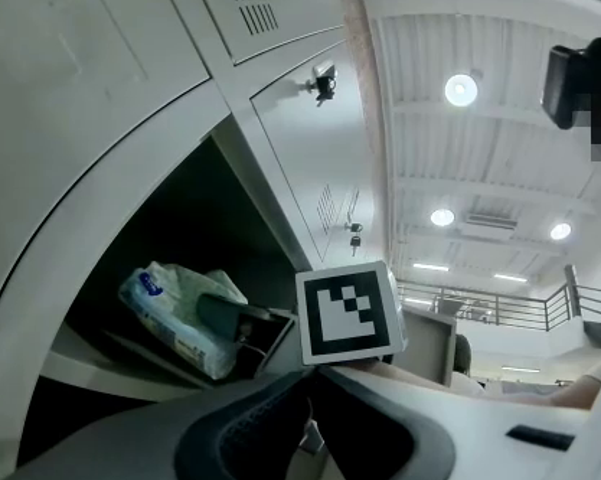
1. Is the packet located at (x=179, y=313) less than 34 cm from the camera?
Yes.
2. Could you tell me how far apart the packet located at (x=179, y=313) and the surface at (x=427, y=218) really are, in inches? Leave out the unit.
219.1
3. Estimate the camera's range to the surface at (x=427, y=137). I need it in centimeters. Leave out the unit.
355.3
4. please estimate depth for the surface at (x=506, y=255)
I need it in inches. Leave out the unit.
163.4
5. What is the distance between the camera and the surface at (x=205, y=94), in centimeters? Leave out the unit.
13.9
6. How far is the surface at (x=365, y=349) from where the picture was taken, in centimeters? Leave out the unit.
12.3
